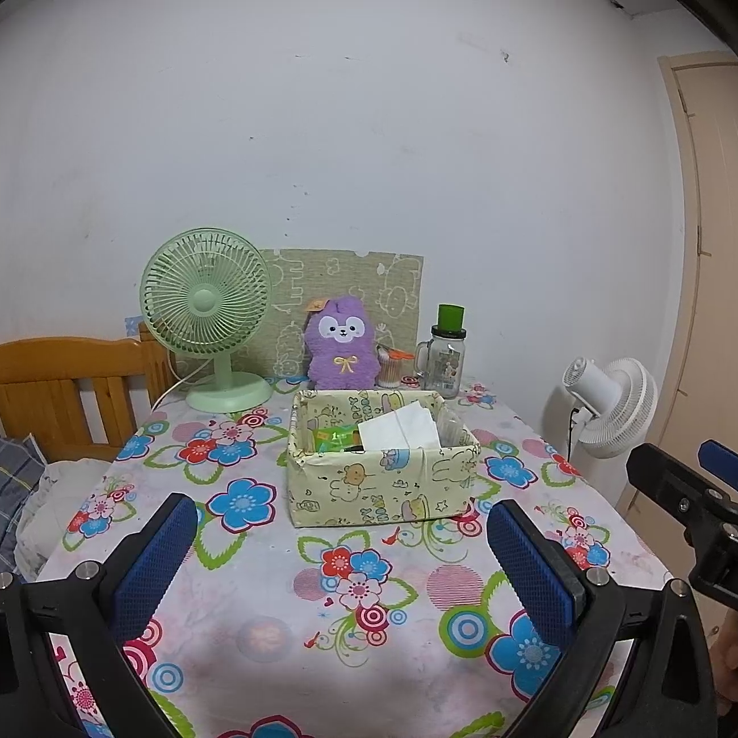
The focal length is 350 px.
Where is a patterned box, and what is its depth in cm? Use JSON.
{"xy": [347, 487], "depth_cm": 33.1}
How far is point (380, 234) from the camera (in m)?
0.69
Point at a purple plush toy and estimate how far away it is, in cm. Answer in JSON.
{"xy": [338, 334], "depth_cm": 67.2}
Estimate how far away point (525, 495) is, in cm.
40.7
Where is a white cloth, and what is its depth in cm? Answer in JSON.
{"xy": [67, 482], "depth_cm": 48.9}
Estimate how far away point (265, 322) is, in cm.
74.5
